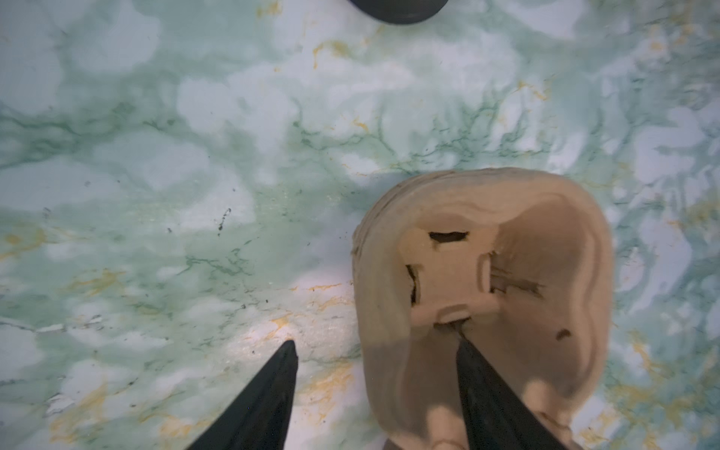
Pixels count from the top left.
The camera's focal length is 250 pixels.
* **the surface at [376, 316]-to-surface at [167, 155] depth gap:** 1.6 in.
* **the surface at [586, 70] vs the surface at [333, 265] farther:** The surface at [586, 70].
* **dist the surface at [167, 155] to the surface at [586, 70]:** 11.0 in.
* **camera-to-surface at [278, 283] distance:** 5.7 in.
